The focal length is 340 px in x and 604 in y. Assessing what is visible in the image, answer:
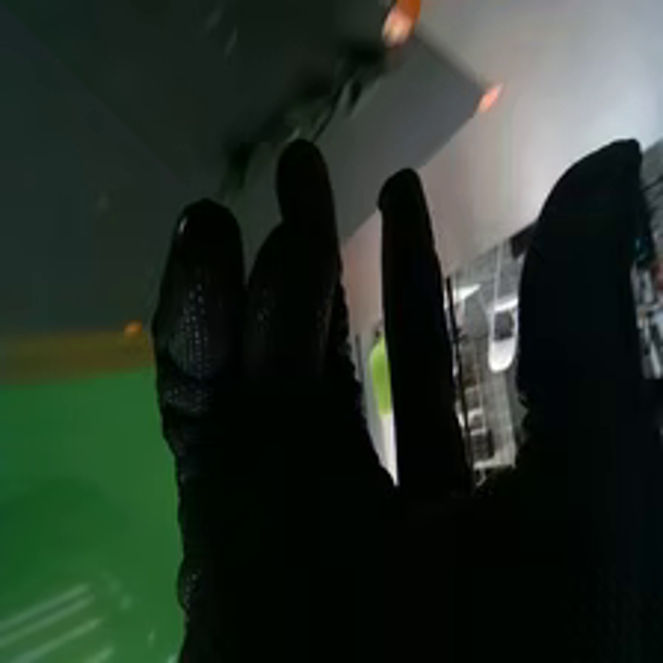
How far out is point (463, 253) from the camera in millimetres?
350

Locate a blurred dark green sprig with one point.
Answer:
(318, 102)

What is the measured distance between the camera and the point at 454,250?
0.34 meters
